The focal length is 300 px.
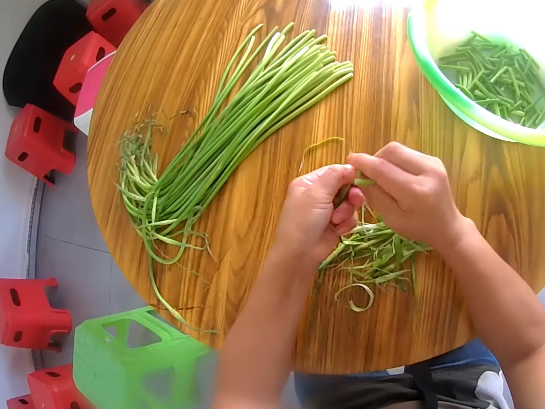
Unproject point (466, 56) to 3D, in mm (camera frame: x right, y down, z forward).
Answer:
(285, -227, 352)

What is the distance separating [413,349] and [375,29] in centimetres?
48.0

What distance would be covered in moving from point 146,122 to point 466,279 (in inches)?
21.92

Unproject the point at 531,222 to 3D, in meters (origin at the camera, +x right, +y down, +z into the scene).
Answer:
(0.324, 0.028, 0.282)

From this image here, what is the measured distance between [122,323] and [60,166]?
0.937 m

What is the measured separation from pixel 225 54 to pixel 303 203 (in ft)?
1.202

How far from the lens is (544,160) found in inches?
11.35

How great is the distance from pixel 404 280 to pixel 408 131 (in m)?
0.195

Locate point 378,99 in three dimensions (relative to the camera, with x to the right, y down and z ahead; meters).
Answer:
(0.144, -0.147, 0.388)

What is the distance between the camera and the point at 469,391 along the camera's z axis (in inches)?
14.38

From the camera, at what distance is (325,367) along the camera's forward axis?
0.330 m

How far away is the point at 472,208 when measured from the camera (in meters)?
0.315

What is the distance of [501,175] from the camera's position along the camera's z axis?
1.017 ft

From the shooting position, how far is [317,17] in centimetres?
46.1

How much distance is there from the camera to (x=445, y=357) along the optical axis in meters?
0.426

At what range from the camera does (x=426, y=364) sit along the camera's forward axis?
16.89 inches

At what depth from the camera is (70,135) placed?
4.285ft
